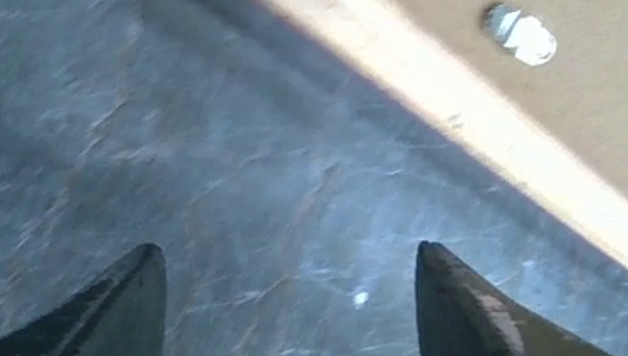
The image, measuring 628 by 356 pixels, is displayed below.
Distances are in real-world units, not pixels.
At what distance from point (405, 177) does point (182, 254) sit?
6.1cm

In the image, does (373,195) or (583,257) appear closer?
(373,195)

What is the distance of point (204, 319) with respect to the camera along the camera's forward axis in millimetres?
178

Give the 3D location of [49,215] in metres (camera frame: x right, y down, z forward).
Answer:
(-0.056, 0.008, 0.151)

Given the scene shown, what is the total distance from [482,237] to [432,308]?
0.09 meters

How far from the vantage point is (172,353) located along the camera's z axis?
178 mm

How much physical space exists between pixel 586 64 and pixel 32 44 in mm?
135

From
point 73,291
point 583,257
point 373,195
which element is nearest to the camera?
point 73,291

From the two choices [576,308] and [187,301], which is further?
[576,308]

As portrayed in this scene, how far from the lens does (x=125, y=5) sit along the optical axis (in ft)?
0.47

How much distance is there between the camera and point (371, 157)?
18.2 centimetres

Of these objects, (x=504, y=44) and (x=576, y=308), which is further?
(x=576, y=308)

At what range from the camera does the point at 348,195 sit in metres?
0.18

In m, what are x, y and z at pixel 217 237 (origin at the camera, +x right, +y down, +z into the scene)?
(-0.023, 0.014, 0.171)

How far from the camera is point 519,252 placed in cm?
22.0

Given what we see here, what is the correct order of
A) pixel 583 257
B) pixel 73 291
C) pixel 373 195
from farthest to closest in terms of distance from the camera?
pixel 583 257
pixel 373 195
pixel 73 291

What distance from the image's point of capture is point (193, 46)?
0.497ft

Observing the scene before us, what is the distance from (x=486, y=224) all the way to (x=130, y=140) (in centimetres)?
10.6

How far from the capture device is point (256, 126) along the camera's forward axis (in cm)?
16.5

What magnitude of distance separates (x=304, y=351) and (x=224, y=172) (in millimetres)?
60

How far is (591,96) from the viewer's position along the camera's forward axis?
195 mm

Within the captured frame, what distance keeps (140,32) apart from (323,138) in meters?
0.05

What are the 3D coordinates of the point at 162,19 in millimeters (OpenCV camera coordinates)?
(-31, -32, 147)
